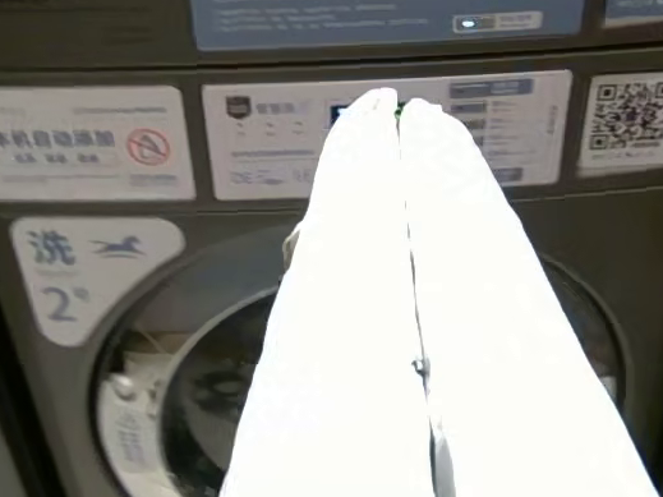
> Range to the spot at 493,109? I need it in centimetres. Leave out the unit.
64.4
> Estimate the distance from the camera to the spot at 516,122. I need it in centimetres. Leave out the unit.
65.3
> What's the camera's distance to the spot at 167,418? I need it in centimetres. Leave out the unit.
87.3
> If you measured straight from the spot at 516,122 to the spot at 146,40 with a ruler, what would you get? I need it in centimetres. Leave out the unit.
29.0
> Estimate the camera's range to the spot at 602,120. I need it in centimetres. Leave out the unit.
66.2
